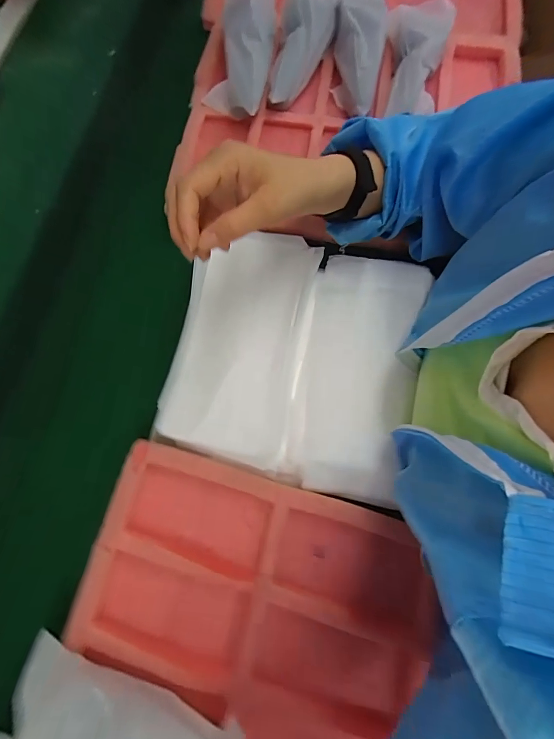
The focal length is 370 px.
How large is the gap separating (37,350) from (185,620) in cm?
49.8

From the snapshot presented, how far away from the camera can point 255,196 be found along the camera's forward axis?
0.252 meters

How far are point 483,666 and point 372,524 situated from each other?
21.0 centimetres

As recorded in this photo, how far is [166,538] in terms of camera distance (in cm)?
38.7

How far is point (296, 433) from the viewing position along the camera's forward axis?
15.96 inches

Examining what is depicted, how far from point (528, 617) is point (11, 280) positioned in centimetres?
75.5

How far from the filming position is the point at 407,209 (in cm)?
35.4

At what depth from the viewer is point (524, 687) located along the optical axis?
17.1 cm

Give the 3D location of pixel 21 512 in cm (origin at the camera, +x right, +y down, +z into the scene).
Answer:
(-41.4, 22.3, 61.3)

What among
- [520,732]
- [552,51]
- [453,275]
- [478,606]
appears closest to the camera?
[520,732]

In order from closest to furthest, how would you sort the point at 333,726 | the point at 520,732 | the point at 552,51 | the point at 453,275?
the point at 520,732 < the point at 453,275 < the point at 333,726 < the point at 552,51

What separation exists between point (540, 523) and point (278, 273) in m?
0.311

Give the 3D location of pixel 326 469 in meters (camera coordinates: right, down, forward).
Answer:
(0.049, 0.097, 0.395)

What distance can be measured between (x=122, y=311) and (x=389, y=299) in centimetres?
58.3

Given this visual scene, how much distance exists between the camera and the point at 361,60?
0.438 m

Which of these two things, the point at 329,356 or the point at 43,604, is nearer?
the point at 329,356

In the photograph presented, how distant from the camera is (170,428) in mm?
391

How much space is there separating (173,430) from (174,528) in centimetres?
9.6

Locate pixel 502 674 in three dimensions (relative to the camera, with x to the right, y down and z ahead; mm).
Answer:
(94, 125, 178)

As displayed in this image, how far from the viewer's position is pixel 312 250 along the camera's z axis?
0.414 metres

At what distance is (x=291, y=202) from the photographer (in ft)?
0.877

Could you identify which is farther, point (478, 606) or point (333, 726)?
point (333, 726)

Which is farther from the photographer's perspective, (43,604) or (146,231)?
(146,231)
